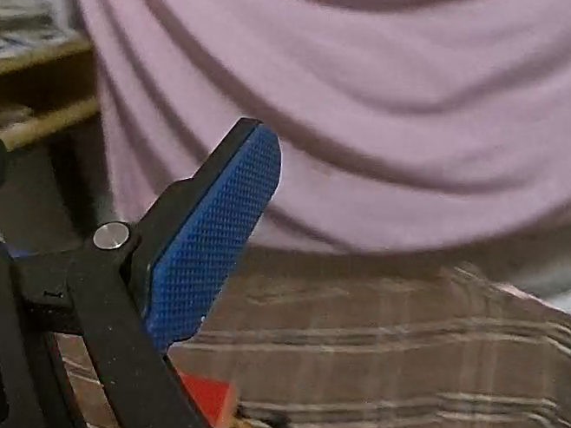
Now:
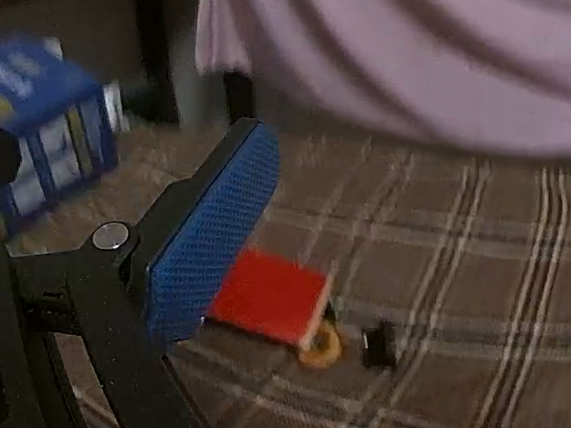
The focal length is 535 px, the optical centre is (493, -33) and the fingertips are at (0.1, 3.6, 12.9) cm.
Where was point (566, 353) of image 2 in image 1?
[412, 420]
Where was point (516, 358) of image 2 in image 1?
out of view
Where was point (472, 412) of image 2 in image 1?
out of view
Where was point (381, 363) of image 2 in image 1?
out of view
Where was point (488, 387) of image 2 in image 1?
out of view
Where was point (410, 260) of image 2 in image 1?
[292, 367]
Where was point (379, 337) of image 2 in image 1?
[279, 424]
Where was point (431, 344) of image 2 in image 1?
[315, 424]
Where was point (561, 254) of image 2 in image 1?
[403, 345]
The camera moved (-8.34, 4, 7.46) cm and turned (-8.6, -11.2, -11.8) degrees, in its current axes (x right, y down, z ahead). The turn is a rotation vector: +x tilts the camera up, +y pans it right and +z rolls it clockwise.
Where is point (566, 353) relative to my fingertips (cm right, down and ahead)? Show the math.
In image 1: (412, 420)
Lens distortion: too large to triangulate
Depth ≈ 20.1 cm
Right of the camera ≈ 3.4 cm
Down from the camera ≈ 18.1 cm
From the fingertips = (right, down, depth) - fingertips = (3.4, 18.1, 20.1) - (0.1, 3.6, 12.9) = (3.3, 14.5, 7.2) cm
Would closing now pinch that exact spot? no
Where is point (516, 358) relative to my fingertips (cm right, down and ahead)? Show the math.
In image 1: out of view, so can't triangulate
Depth ≈ 20.0 cm
Right of the camera ≈ 1.1 cm
Down from the camera ≈ 18.3 cm
From the fingertips = (right, down, depth) - fingertips = (1.1, 18.3, 20.0) - (0.1, 3.6, 12.9) = (1.0, 14.7, 7.1) cm
Would closing now pinch that exact spot? no
